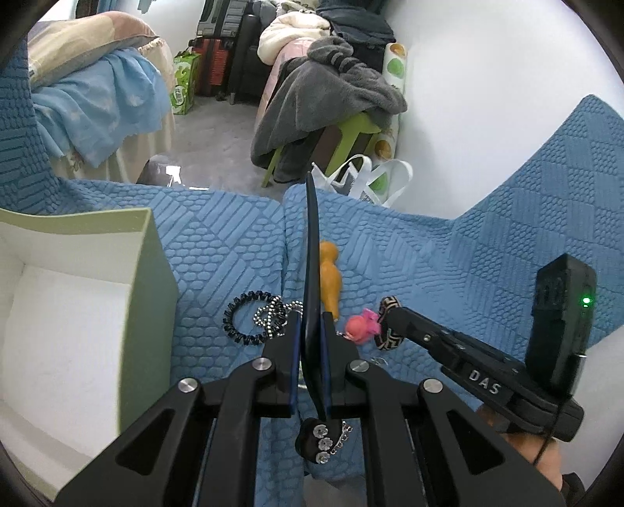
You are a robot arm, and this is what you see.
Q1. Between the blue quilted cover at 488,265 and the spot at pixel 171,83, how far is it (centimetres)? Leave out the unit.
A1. 90.9

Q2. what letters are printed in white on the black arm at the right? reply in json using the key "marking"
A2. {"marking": "DAS"}

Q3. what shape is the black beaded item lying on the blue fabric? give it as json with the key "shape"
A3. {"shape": "ring"}

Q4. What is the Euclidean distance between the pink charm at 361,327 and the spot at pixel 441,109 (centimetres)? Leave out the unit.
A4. 73.2

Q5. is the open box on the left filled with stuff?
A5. no, it looks empty

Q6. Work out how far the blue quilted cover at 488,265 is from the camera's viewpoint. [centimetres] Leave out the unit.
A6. 34.7

